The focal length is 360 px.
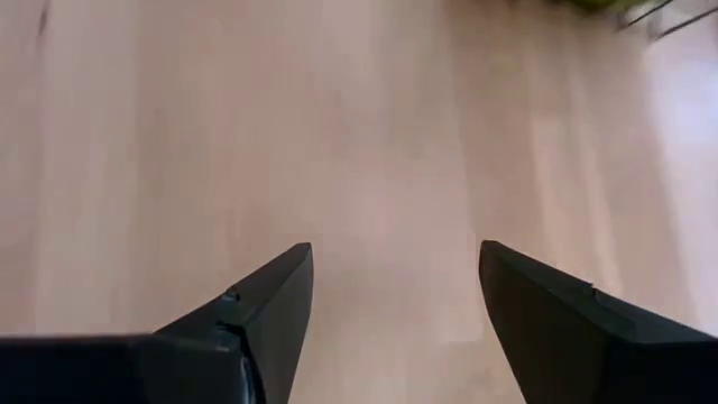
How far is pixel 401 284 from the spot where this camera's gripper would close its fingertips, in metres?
0.10

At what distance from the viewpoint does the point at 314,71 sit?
22.3cm

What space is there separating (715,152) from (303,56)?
0.952 feet

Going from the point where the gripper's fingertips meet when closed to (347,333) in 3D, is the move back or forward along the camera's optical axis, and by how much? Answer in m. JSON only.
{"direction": "forward", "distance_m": 0.089}

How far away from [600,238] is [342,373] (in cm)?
18.0

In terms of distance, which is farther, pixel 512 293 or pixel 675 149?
pixel 675 149

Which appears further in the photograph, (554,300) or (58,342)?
(554,300)

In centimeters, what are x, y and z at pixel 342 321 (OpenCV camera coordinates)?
(-0.8, 6.4, 19.9)

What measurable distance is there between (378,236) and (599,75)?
19.4 cm

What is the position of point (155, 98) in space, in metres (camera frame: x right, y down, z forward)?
(-0.115, -0.060, 0.207)

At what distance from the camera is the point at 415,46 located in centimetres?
23.6

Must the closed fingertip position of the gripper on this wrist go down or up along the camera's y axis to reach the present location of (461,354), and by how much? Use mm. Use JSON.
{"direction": "down", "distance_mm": 66}

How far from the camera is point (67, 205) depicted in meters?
0.19

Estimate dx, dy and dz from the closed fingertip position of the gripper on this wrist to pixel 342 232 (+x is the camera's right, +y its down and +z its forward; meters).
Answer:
(-0.019, -0.002, 0.098)

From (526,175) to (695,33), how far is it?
185 millimetres

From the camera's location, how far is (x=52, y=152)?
0.19 m

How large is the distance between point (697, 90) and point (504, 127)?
0.513 feet

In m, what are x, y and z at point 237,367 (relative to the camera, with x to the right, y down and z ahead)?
(-0.019, 0.026, 0.058)

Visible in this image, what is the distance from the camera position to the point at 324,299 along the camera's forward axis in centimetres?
20.0

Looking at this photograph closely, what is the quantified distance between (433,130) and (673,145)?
0.568ft

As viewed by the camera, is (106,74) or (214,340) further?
(106,74)

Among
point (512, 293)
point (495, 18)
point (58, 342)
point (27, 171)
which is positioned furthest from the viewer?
point (495, 18)

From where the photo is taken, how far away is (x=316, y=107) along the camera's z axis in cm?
21.9

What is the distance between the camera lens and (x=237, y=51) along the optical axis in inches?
8.60

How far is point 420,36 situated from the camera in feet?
0.78

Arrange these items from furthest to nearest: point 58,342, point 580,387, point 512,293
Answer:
point 512,293
point 580,387
point 58,342

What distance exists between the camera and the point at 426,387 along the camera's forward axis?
0.652 feet
